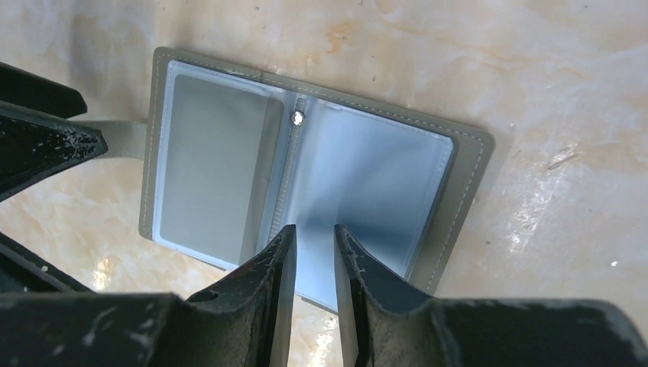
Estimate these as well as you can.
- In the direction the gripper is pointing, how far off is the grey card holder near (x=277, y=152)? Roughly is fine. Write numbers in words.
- three centimetres
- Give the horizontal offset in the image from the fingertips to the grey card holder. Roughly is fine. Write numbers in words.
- left: two centimetres
